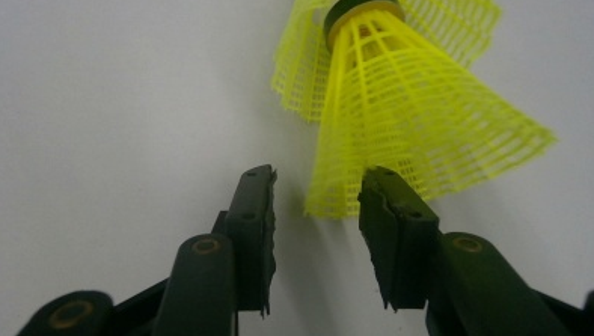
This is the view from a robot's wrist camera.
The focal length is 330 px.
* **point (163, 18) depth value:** 12.8 cm
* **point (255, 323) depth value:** 11.4 cm
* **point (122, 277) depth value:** 11.2 cm
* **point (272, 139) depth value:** 12.5 cm
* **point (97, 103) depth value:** 12.0 cm
